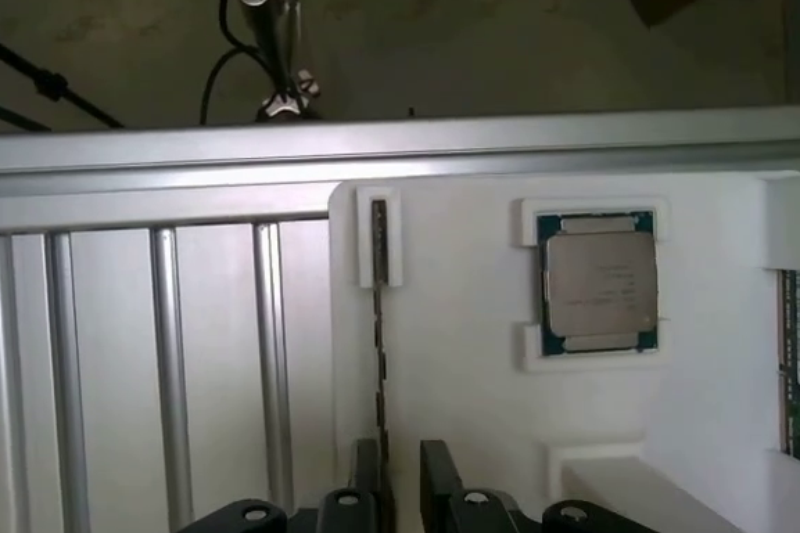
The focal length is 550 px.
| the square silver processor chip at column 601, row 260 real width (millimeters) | 42 |
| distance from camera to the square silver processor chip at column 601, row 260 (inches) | 8 |
